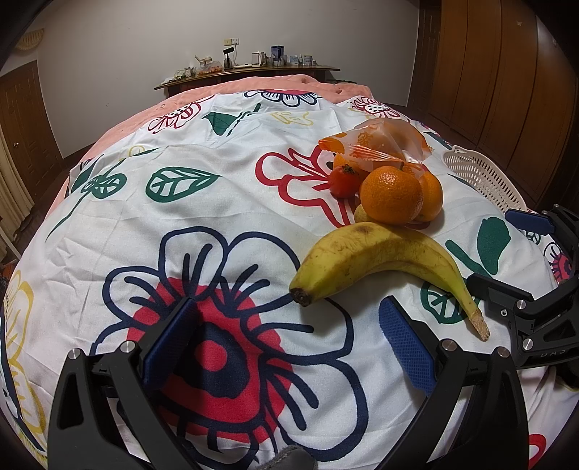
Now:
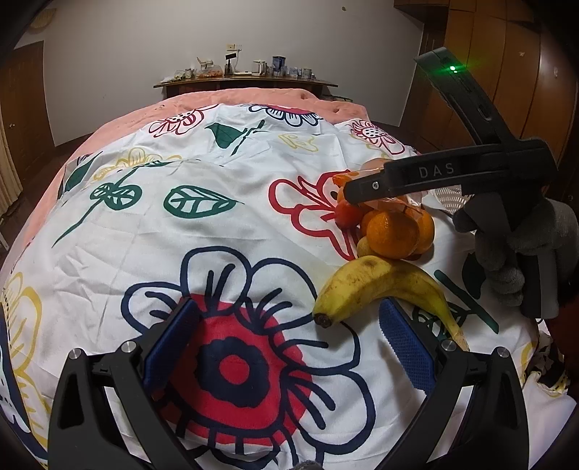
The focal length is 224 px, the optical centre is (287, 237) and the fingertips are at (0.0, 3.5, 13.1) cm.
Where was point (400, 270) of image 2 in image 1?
[402, 238]
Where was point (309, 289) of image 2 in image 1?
[292, 264]
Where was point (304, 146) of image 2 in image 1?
[298, 121]
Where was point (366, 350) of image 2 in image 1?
[359, 335]
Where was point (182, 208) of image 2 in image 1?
[161, 191]
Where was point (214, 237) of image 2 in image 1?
[191, 218]
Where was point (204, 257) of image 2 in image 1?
[181, 239]
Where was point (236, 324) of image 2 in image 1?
[212, 308]
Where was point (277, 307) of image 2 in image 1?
[254, 287]
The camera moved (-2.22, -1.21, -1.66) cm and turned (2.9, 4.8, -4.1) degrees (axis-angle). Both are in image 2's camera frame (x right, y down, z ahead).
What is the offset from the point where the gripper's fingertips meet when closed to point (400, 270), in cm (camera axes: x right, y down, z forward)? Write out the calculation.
Match in image 1: (402, 238)
Lens distortion: too large to triangulate
Estimated depth ≈ 14.2 cm
Right of the camera ≈ 7.9 cm
Down from the camera ≈ 2.3 cm
Offset = (right, down, depth) - fingertips = (7.9, 2.3, 14.2) - (0.0, 3.5, 13.1) = (7.9, -1.2, 1.1) cm
Between the fingers? no
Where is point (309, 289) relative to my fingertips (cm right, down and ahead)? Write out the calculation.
Match in image 1: (292, 264)
Lens distortion: small
With the camera's turn undone = (292, 264) rotated by (-2.9, -4.8, 4.1) degrees = (271, 275)
Disparity in x = 271 - 309 = -38 px
Pixels from centre = 271 - 287 = -16 px
Depth = (focal length * move right - pixels from centre * move ahead) / disparity = (224 * (-2.22) - (-16) * (-1.66)) / (-38) = (-497.28 - 26.56) / (-38) = -523.84 / (-38) = 13.8 cm
Right of the camera = (x - centre x) * depth / focal length = (309 - 287) * 13.8 / 224 = 1.4 cm
Down from the camera = (y - centre y) * depth / focal length = (289 - 237) * 13.8 / 224 = 3.2 cm
Offset = (right, down, depth) - fingertips = (1.4, 3.2, 13.8) - (0.0, 3.5, 13.1) = (1.4, -0.3, 0.7) cm
Between the fingers? maybe
